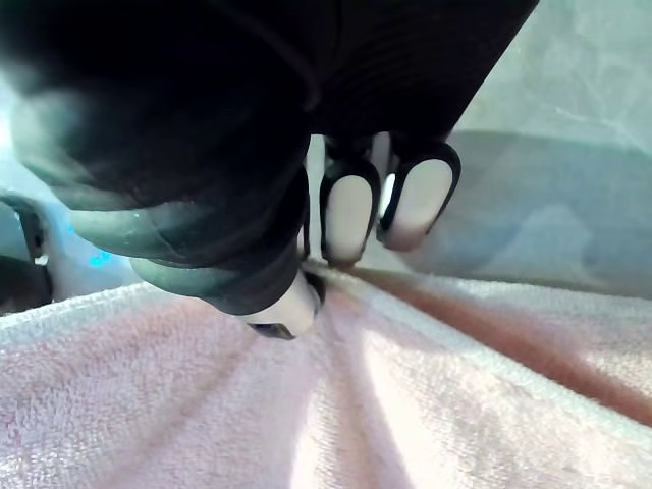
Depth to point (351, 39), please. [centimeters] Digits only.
5.1
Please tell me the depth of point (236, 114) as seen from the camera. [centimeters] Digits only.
4.6
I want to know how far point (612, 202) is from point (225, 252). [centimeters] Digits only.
14.1
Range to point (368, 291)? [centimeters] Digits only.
10.3
